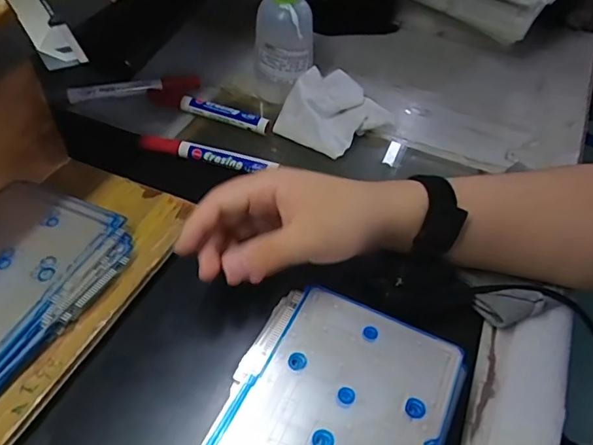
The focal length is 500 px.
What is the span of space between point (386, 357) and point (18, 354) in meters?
0.234

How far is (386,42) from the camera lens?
69.2cm

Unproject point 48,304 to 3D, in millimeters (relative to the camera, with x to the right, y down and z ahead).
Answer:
(-167, 55, 332)

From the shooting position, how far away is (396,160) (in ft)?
1.694

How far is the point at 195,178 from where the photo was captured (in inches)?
20.83

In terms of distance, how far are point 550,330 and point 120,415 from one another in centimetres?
31.8

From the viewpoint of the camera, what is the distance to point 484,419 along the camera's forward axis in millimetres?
337

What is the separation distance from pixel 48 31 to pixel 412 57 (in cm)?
53.8

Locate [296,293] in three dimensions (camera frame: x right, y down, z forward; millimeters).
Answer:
(0, 49, 343)

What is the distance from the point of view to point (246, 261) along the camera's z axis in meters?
0.305

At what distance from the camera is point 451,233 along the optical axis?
1.148ft

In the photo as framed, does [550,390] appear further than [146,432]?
Yes

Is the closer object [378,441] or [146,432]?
[378,441]

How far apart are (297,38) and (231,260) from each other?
0.965ft

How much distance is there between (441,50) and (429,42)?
0.022m

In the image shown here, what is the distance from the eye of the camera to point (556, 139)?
0.550 m

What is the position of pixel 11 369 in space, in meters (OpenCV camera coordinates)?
(-0.180, 0.093, 0.311)

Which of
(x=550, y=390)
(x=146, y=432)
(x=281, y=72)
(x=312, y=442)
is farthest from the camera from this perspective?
(x=281, y=72)

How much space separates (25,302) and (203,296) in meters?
0.119

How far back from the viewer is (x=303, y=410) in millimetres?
287

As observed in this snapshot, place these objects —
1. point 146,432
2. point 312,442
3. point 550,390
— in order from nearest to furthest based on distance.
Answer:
point 312,442 < point 146,432 < point 550,390

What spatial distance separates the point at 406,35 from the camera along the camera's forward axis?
2.257 feet

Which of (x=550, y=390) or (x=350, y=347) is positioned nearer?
(x=350, y=347)
